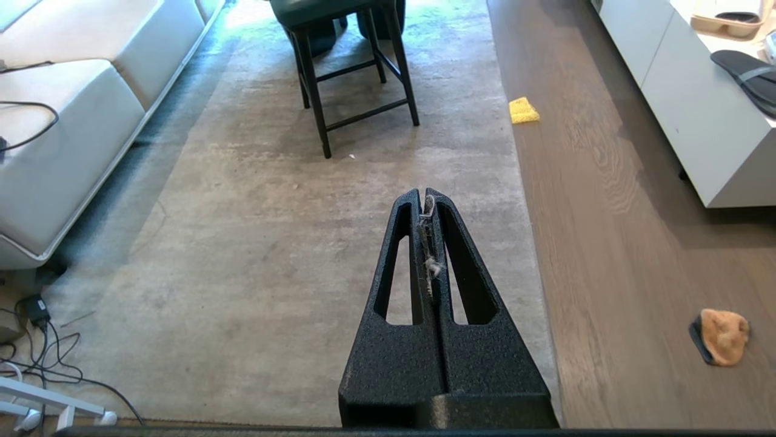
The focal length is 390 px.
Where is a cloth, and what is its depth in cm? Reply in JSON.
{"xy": [721, 336], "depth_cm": 97.9}
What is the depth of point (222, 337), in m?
1.203
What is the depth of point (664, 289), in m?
1.113
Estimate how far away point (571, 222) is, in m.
1.293
